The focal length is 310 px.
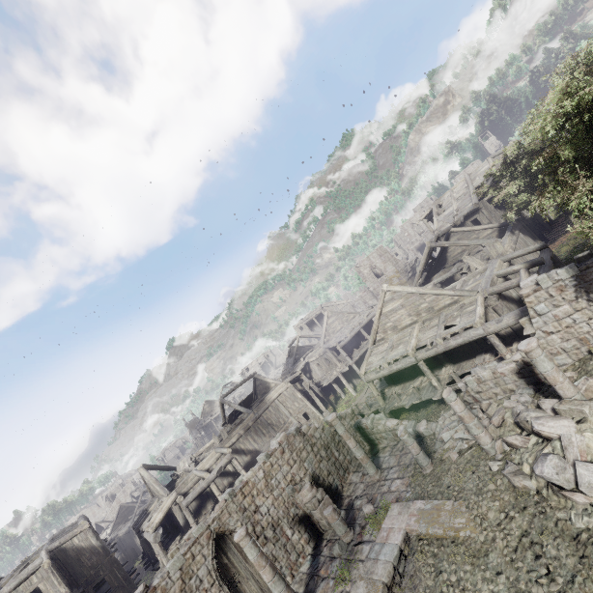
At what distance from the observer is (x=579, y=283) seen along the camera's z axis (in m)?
10.6

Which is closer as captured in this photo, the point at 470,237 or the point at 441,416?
the point at 441,416

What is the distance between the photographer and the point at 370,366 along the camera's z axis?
21.2 metres

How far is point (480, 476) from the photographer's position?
38.0ft

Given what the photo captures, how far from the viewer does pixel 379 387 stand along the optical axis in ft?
80.1

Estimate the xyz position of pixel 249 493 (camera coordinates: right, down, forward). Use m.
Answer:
(-2.29, 9.65, 15.32)

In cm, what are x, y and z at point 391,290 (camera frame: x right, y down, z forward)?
(610, -39, 1979)

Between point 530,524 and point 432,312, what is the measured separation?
11550 mm

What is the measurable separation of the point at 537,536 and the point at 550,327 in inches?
270

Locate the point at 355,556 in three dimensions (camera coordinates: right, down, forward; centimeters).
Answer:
(246, 1079, 1296)

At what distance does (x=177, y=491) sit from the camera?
79.3 ft

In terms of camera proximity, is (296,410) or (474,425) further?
(296,410)

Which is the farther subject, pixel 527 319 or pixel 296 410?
pixel 296 410

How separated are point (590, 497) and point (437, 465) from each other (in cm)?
679

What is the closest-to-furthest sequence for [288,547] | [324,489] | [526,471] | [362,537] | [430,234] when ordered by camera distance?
1. [526,471]
2. [362,537]
3. [288,547]
4. [324,489]
5. [430,234]

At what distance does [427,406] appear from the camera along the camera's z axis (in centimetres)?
2008

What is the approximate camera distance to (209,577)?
12899 mm

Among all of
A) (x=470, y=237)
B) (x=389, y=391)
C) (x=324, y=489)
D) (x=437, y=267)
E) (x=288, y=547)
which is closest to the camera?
(x=288, y=547)

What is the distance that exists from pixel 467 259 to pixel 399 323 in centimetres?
669

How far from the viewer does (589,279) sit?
1037cm

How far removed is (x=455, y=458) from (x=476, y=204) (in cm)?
2495

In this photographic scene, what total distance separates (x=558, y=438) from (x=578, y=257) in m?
6.08

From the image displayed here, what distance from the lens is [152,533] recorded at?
20772mm
